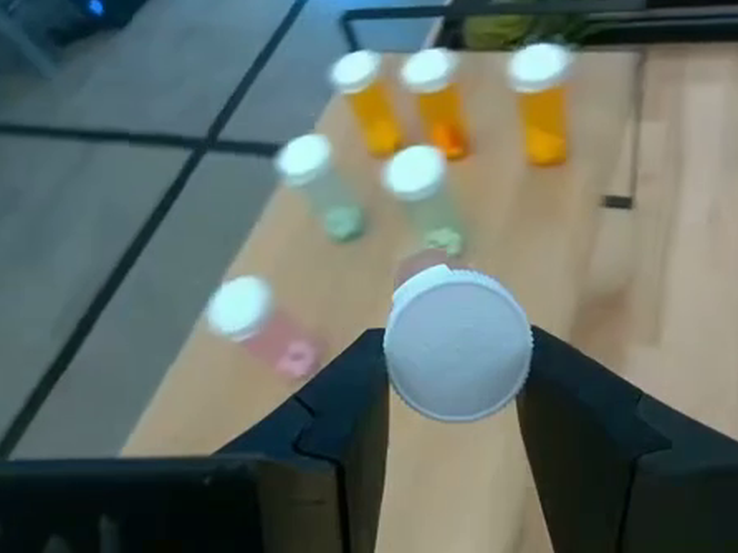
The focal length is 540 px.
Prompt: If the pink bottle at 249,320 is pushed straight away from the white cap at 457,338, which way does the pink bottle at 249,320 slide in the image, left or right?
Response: Left

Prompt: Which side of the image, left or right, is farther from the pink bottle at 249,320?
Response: Right

